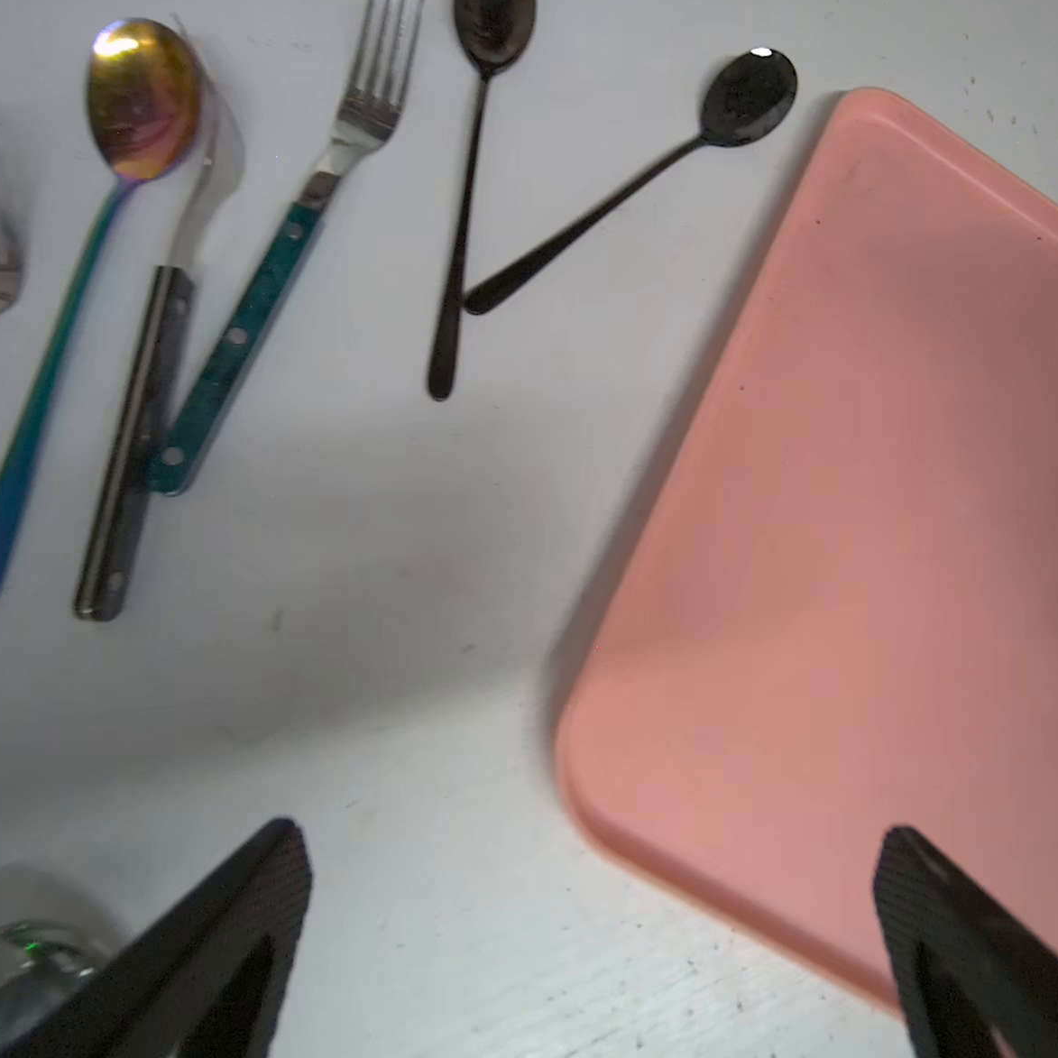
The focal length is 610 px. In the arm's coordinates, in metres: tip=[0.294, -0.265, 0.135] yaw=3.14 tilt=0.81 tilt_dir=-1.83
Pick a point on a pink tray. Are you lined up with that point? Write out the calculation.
Pink tray: pixel (911, 623)
Going straight down, the gripper lands at: (509, 773)
Offset right in the picture ≈ 0.169 m
Offset up in the picture ≈ 0.051 m
Picture right, in the arm's axes = (cos(yaw), sin(yaw)) = (cos(3.14), sin(3.14)) = (-1.000, 0.002)
Picture up, in the arm's axes = (-sin(yaw), cos(yaw)) = (-0.002, -1.000)
Move = offset right × picture right + offset up × picture up = 0.169 × (-1.000, 0.002) + 0.051 × (-0.002, -1.000) = (-0.169, -0.051) m
Goal = tip + move = (0.294, -0.265) + (-0.169, -0.051) = (0.125, -0.316) m
Length of the move = √((-0.169)² + (-0.051)²) = 0.177 m
Lined up (within 0.02 m)? 0.177 ≥ 0.02, so no
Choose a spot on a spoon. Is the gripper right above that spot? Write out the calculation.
Spoon: pixel (749, 97)
Going straight down, the gripper lands at: (509, 773)
Offset right in the picture ≈ 0.106 m
Offset up in the picture ≈ 0.291 m
Picture right, in the arm's axes = (cos(yaw), sin(yaw)) = (cos(3.14), sin(3.14)) = (-1.000, 0.002)
Picture up, in the arm's axes = (-sin(yaw), cos(yaw)) = (-0.002, -1.000)
Move = offset right × picture right + offset up × picture up = 0.106 × (-1.000, 0.002) + 0.291 × (-0.002, -1.000) = (-0.107, -0.291) m
Goal = tip + move = (0.294, -0.265) + (-0.107, -0.291) = (0.187, -0.556) m
Length of the move = √((-0.107)² + (-0.291)²) = 0.310 m
Lined up (within 0.02 m)? 0.310 ≥ 0.02, so no
